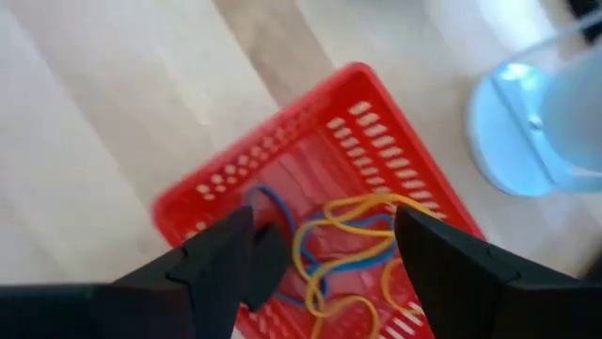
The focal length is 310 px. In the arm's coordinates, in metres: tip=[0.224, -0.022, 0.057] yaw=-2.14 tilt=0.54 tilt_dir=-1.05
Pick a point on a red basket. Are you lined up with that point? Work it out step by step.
Red basket: at (337, 149)
Where the gripper would land: (285, 213)
Offset right in the picture: about 0.033 m
Offset up in the picture: about 0.040 m
Picture right, in the arm's axes = (cos(yaw), sin(yaw)) = (cos(-2.14), sin(-2.14)) = (-0.539, -0.842)
Picture up, in the arm's axes = (-sin(yaw), cos(yaw)) = (0.842, -0.539)
Move = offset right * picture right + offset up * picture up = 0.033 * (-0.539, -0.842) + 0.040 * (0.842, -0.539) = (0.016, -0.049) m
Target = tip + move = (0.224, -0.022) + (0.016, -0.049) = (0.240, -0.071) m
Distance to move = sqrt(0.016^2 + (-0.049)^2) = 0.052 m
Lined up (within 0.02 m)? 0.052 >= 0.02, so no
